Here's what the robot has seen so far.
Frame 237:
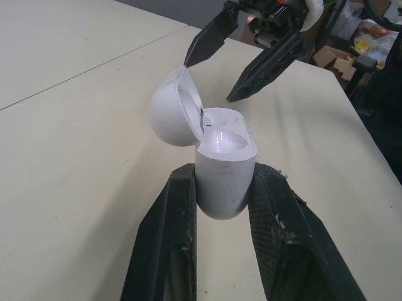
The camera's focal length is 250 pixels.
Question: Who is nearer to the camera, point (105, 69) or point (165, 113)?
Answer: point (165, 113)

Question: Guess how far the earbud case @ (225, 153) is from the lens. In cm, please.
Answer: 7.6

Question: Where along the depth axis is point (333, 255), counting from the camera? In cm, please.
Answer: 5.8

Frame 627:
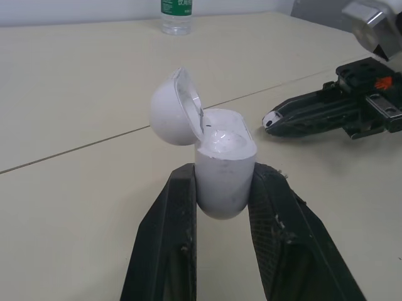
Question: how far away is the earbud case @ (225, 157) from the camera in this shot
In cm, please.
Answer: 7.6

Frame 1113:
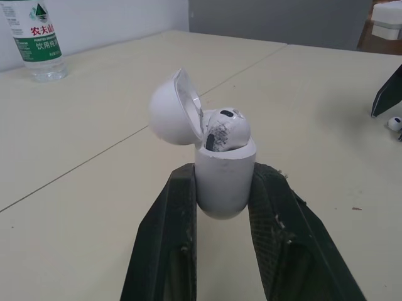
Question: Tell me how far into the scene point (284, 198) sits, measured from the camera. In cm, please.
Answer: 6.9

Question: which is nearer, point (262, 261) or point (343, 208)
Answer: point (262, 261)

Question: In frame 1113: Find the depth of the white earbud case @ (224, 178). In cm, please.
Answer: 7.6

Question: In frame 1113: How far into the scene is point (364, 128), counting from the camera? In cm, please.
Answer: 29.0

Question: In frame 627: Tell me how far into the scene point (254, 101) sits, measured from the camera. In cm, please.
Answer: 29.4

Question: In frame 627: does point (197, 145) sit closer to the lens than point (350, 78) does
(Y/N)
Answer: Y

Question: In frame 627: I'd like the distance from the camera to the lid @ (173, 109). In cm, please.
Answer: 7.5

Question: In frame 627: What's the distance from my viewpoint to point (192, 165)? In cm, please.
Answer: 8.9

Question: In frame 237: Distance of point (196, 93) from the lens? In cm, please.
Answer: 9.3

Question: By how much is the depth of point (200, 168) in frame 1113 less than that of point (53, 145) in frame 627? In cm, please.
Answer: 12.7

